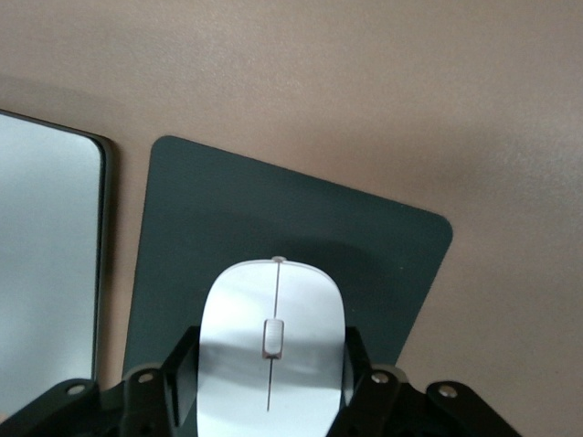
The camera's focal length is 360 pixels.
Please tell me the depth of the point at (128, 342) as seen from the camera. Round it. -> Approx. 23 centimeters
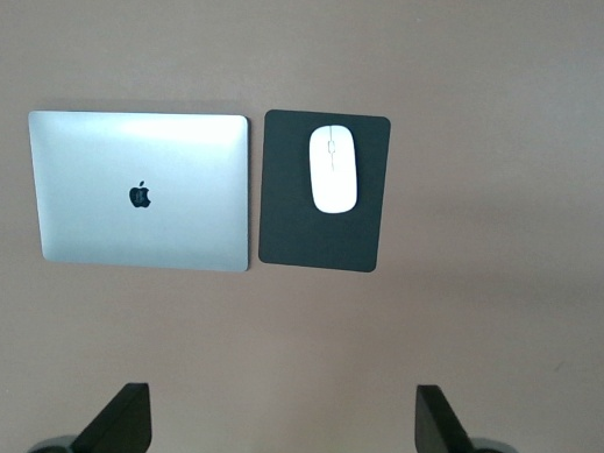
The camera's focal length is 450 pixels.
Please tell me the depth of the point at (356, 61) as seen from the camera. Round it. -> Approx. 57 centimeters
